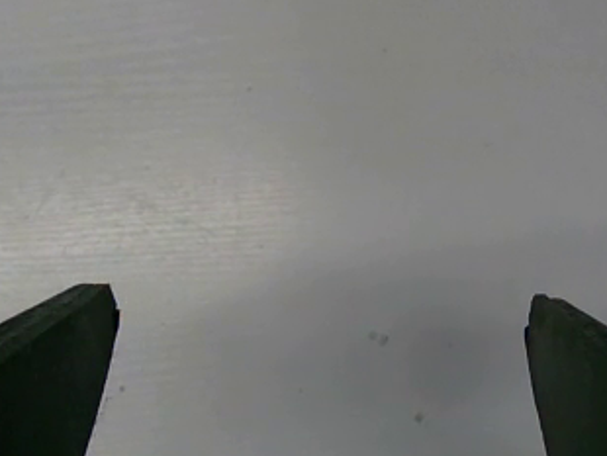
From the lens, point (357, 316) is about 35 cm away.
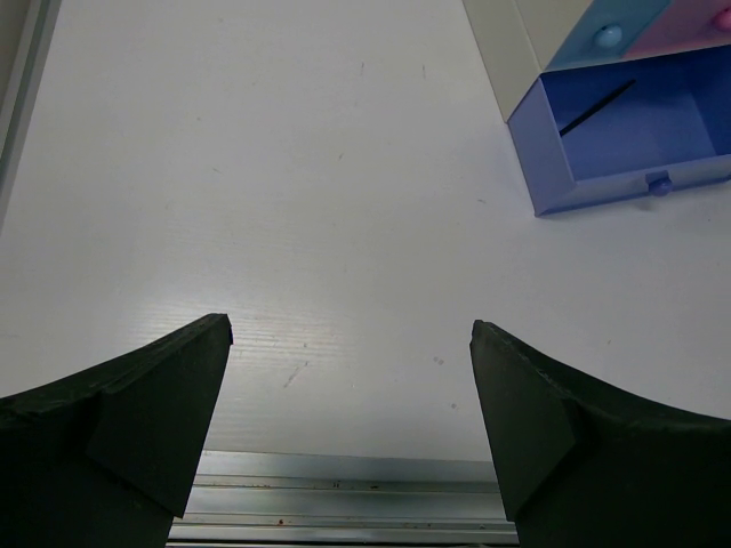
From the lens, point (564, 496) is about 8 cm away.
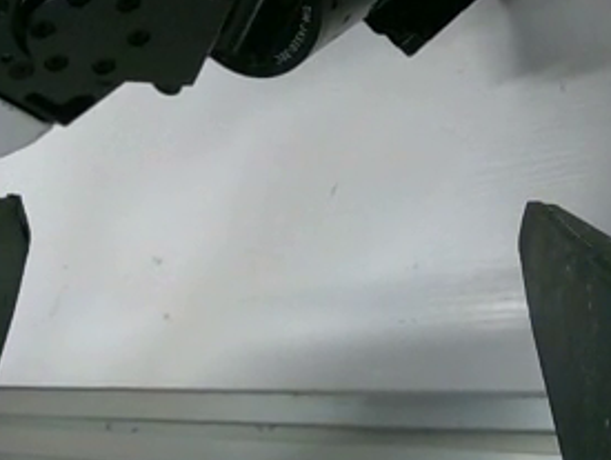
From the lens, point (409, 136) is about 46 cm away.
